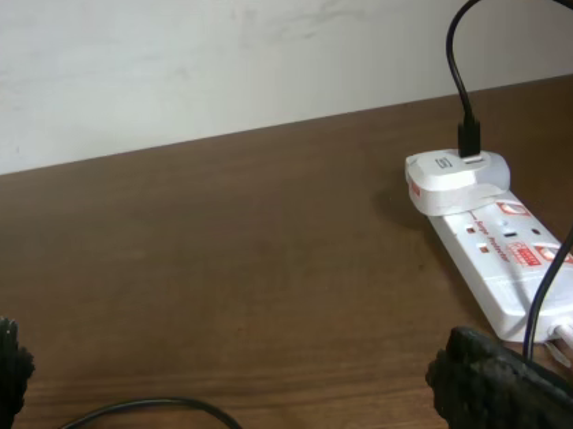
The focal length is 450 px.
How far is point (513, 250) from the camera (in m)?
0.296
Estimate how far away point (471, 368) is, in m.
0.082
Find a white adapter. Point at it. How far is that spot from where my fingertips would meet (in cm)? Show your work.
Where the fingertips would meet: pixel (233, 344), depth ≈ 9.5 cm
White adapter: pixel (454, 183), depth ≈ 33.1 cm
Ahead = object depth − fingertip depth = 33.1 − 9.5 = 23.6 cm
Right of the fingertips ≈ 16.5 cm
Down from the fingertips ≈ -3.3 cm
Straight-line distance = √(ahead² + right² + down²) = √(23.6² + 16.5² + (-3.3)²) = 29.0 cm
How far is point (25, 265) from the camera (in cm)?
44.6
